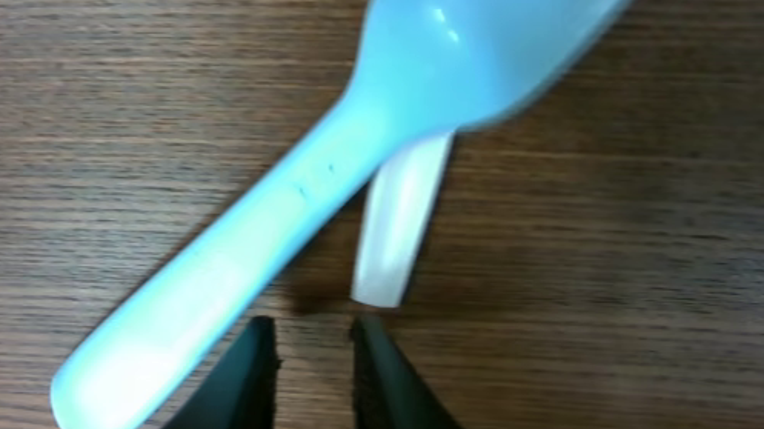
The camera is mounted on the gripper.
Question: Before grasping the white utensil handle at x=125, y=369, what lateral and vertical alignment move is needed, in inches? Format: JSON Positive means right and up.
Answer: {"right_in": -1.5, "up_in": -0.4}

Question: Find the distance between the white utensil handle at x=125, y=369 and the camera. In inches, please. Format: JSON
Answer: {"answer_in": 4.0}

